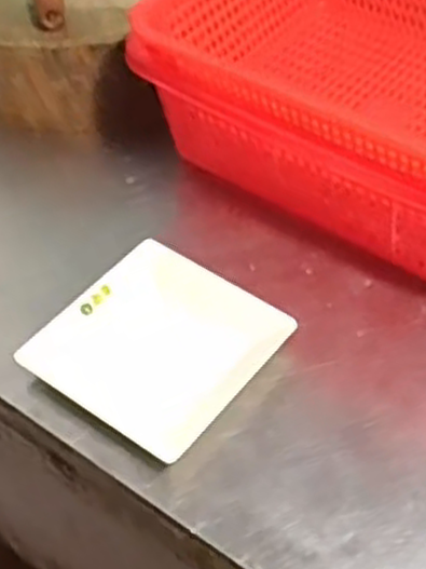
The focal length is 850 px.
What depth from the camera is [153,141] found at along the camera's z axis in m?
1.01

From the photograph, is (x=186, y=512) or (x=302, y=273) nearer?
(x=186, y=512)

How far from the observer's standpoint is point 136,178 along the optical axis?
3.235 feet

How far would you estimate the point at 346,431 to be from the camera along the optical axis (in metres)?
0.75

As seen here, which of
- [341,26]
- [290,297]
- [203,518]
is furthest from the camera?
[341,26]

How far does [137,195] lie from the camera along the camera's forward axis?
0.97 metres

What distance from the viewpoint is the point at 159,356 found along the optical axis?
2.551 feet

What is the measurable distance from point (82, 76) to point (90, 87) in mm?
16

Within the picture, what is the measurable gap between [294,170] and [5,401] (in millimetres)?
357

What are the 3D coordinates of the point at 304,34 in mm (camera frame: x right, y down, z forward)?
(112, -303, 1042)

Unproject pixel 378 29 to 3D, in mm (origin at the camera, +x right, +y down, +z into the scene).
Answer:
(196, -301, 1010)

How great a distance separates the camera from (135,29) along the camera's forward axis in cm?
85.2

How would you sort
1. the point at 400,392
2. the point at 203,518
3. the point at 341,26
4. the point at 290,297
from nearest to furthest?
the point at 203,518 < the point at 400,392 < the point at 290,297 < the point at 341,26

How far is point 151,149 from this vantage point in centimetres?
101.5

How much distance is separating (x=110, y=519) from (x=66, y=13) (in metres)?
0.56

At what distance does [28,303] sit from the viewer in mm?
864

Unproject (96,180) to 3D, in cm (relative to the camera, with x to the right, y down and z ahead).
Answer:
(-13.2, -11.7, 99.3)

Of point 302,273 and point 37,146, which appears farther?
point 37,146

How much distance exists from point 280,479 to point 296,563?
7.9cm

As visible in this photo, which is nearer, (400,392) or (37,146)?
(400,392)

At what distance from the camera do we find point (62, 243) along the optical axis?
92.6 cm

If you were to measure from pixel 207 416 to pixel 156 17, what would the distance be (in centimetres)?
39.4

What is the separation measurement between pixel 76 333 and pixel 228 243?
0.20m
